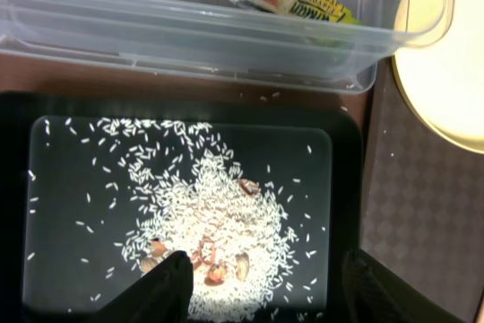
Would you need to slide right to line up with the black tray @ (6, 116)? no
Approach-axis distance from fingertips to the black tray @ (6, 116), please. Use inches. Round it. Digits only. 5
